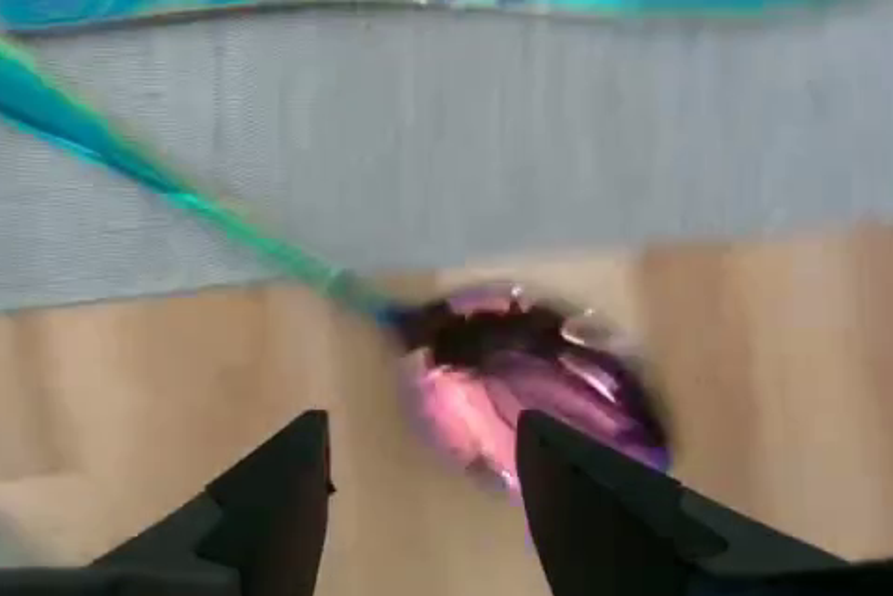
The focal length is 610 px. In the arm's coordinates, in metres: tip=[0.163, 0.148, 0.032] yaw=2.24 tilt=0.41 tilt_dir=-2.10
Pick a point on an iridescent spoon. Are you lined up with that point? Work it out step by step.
Iridescent spoon: pixel (510, 352)
Spot straight below the gripper: (442, 415)
Error right in the image ≈ 0.017 m
Error up in the image ≈ 0.016 m
Image right, in the arm's axes = (cos(yaw), sin(yaw)) = (cos(2.24), sin(2.24)) = (-0.620, 0.784)
Image up, in the arm's axes = (-sin(yaw), cos(yaw)) = (-0.784, -0.620)
Move = error right · image right + error up · image up = 0.017 · (-0.620, 0.784) + 0.016 · (-0.784, -0.620) = (-0.023, 0.003) m
Goal = tip + move = (0.163, 0.148) + (-0.023, 0.003) = (0.140, 0.151) m
Length of the move = √((-0.023)² + 0.003²) = 0.023 m
Lined up (within 0.02 m)? 0.023 ≥ 0.02, so no
